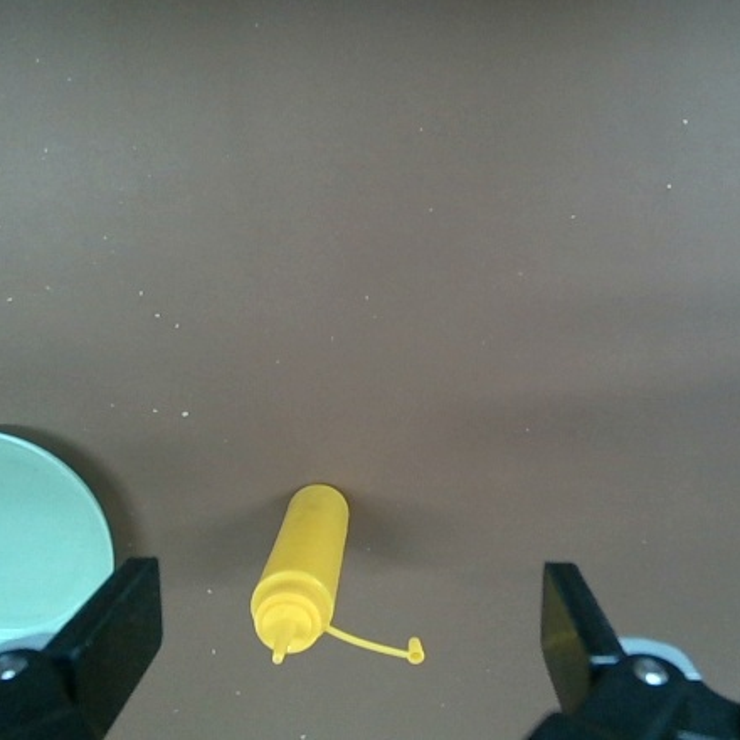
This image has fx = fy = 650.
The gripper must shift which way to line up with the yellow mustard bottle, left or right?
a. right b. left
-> b
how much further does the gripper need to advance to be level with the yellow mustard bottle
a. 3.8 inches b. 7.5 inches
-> b
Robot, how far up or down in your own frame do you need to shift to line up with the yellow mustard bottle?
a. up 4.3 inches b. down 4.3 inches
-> b
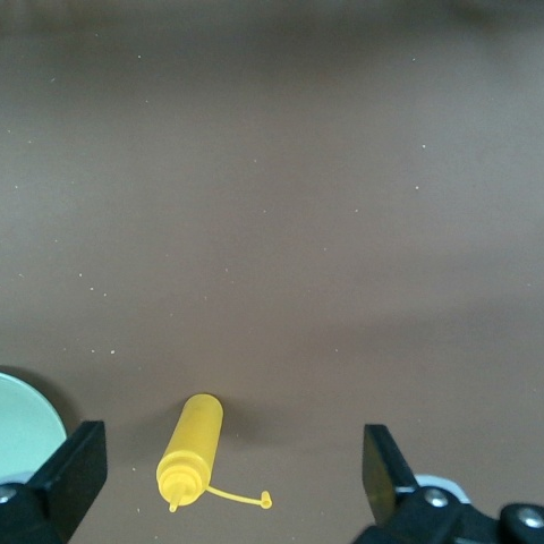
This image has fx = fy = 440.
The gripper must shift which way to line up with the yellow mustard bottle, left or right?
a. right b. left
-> b
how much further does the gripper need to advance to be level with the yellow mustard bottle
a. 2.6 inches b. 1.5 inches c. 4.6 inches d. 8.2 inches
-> d
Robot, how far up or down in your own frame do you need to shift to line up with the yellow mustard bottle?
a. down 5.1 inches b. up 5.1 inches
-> a
